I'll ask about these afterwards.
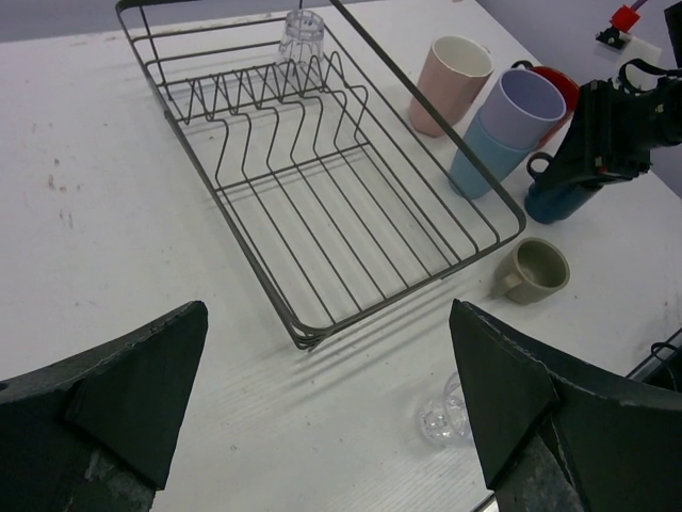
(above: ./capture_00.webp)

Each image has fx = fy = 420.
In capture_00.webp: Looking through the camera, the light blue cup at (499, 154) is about 0.47 m away.
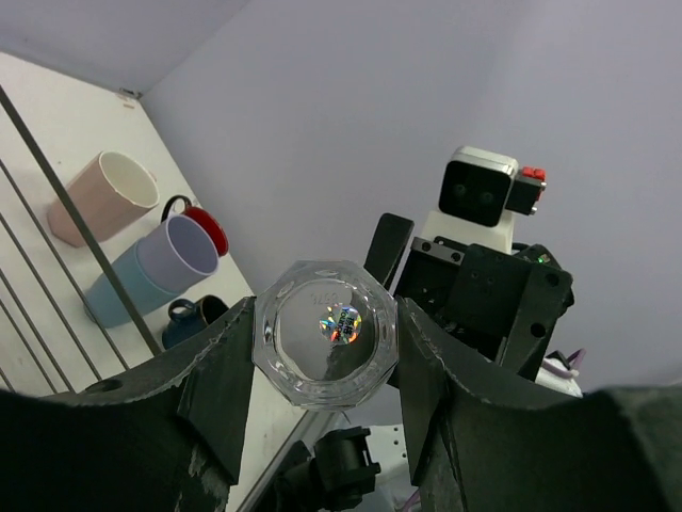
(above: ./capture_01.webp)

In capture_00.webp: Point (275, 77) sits 0.56 m from the camera.
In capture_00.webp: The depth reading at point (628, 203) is 0.62 m.
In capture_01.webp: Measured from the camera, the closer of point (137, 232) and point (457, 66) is point (137, 232).
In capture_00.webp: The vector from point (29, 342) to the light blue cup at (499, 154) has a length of 0.49 m.
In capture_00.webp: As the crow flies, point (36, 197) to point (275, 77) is 0.32 m.
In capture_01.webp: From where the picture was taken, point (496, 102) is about 0.74 m away.
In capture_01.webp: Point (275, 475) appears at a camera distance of 0.58 m.
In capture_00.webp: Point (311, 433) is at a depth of 0.36 m.
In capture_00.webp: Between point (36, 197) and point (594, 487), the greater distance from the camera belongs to point (36, 197).
